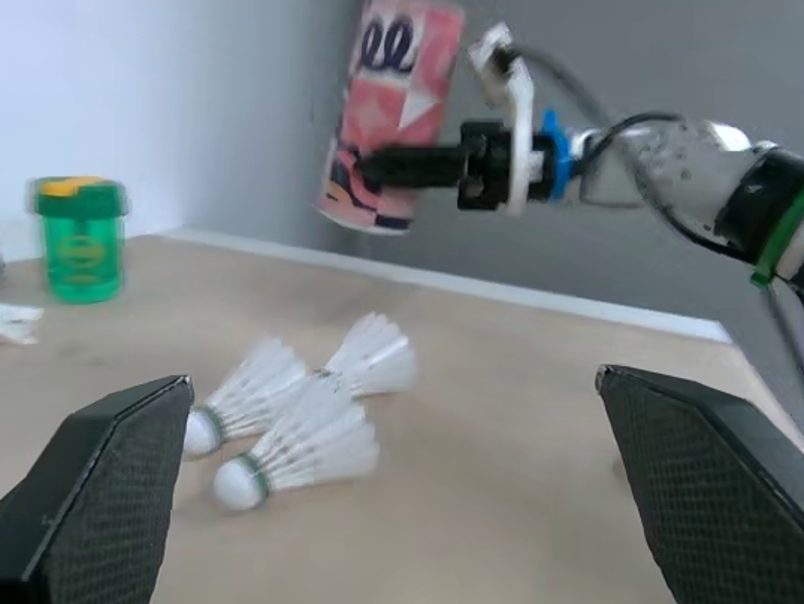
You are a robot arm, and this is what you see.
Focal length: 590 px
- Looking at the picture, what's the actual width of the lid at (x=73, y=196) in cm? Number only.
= 4
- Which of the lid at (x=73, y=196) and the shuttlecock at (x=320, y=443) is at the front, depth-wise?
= shuttlecock
